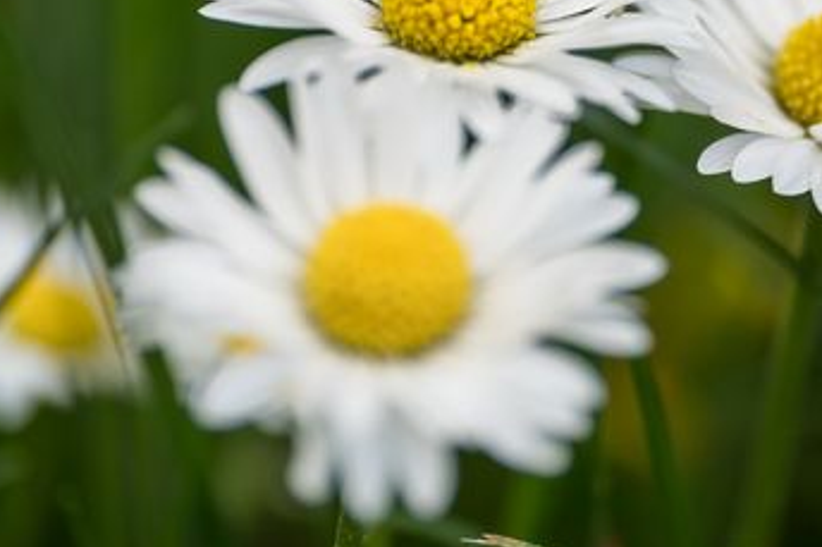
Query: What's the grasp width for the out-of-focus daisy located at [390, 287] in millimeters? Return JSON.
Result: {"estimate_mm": 21}
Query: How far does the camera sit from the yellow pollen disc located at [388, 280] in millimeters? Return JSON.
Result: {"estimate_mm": 118}
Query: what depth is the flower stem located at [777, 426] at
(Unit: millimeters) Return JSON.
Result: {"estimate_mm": 151}
